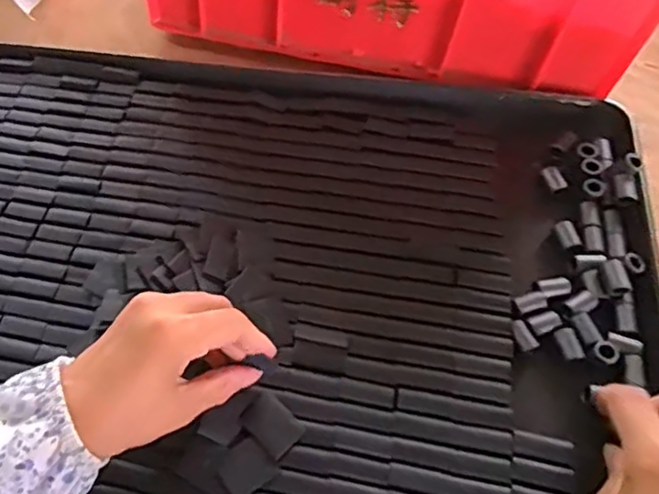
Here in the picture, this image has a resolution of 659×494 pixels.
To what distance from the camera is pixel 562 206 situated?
0.493 m

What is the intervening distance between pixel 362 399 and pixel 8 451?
0.206 metres

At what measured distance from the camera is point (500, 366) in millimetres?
417

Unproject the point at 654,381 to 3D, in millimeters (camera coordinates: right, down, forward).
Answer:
(187, 80, 427)

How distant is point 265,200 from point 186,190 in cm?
6.0

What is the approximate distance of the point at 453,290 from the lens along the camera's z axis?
1.441 feet

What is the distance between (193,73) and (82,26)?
0.436 ft

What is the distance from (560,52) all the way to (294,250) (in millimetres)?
252

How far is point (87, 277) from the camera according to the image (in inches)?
16.29

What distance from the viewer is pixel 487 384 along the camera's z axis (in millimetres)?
410

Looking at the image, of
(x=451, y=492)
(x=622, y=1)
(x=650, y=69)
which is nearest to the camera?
(x=451, y=492)

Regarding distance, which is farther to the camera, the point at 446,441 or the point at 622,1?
the point at 622,1

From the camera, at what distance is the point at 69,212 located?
0.441 m

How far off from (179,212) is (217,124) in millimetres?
94

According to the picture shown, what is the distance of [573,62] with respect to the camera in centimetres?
51.6

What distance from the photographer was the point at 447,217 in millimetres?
472

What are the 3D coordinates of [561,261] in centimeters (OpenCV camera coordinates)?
(15.1, 0.9, 47.1)

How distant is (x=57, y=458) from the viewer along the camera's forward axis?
28.6 centimetres

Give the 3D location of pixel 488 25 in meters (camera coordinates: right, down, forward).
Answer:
(0.112, -0.168, 0.503)

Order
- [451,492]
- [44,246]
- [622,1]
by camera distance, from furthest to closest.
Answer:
[622,1] → [44,246] → [451,492]

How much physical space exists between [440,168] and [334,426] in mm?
214

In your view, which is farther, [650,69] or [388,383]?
[650,69]
